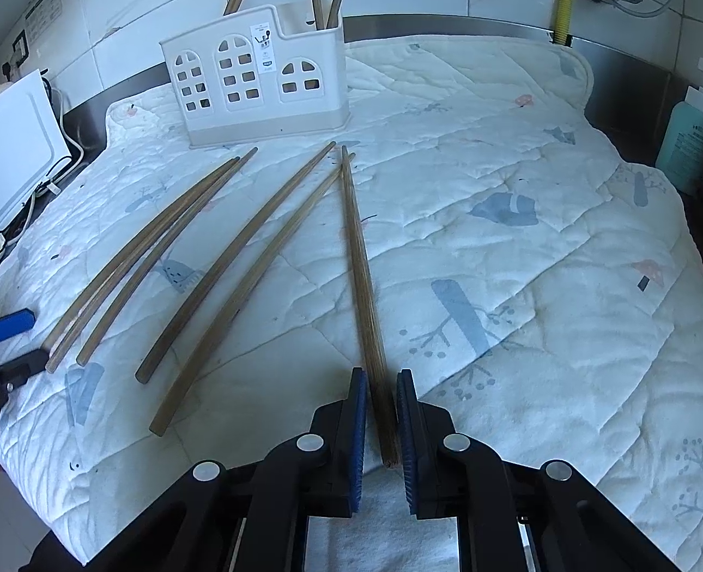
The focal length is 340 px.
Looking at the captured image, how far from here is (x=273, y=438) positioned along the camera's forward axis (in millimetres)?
117

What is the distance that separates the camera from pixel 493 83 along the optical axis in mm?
336

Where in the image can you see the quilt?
[542,252]

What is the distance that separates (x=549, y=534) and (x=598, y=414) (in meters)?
0.083

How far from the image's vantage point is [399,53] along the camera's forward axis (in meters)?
0.340

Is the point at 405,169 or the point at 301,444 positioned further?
the point at 405,169

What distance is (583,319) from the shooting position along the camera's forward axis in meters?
0.132

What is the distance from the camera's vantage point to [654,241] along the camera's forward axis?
0.157m

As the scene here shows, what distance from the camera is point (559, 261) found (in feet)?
0.518

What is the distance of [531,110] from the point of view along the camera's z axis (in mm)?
326

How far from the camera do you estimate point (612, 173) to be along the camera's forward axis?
211mm

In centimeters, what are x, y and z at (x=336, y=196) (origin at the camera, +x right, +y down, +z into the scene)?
(-1.1, -6.1, 22.3)

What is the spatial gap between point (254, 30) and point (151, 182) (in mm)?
185

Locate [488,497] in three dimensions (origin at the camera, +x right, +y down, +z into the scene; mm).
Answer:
(27, 43, 54)

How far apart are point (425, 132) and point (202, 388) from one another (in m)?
0.280

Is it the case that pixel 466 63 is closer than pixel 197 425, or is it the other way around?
pixel 197 425

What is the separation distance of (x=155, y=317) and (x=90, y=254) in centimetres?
14.0

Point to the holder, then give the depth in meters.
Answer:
(259, 77), 0.272 meters

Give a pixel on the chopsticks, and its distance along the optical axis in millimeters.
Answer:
(214, 276), 183 millimeters
